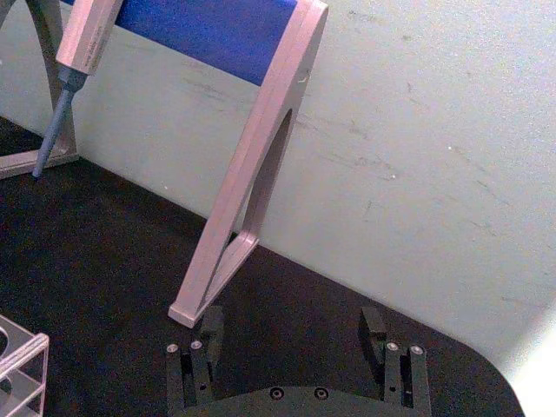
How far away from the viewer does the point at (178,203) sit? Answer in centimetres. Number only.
47.2
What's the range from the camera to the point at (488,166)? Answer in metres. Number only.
0.350
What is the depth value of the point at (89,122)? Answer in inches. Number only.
18.4
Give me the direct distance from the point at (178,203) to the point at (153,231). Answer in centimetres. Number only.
8.5
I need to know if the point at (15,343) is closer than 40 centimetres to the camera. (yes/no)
yes
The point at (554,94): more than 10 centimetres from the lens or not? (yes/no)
yes
